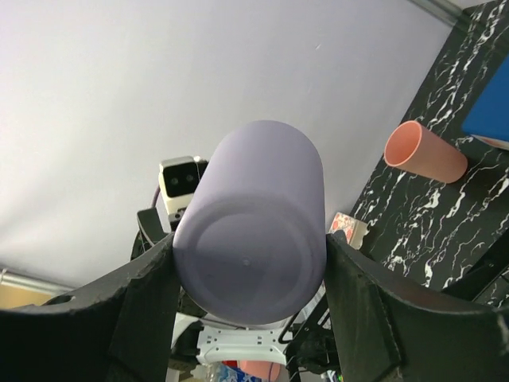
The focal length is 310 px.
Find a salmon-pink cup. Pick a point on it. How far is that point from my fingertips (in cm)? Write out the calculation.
Where the fingertips would meet: pixel (253, 235), depth ≈ 14.9 cm
Salmon-pink cup: pixel (425, 151), depth ≈ 52.2 cm
Forward = object depth − fingertip depth = 52.2 − 14.9 = 37.3 cm
Right of the fingertips ≈ 28.4 cm
Down from the fingertips ≈ -9.1 cm
Straight-line distance = √(forward² + right² + down²) = √(37.3² + 28.4² + (-9.1)²) = 47.8 cm
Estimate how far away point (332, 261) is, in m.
0.12
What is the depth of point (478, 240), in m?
0.50
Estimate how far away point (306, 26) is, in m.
0.71
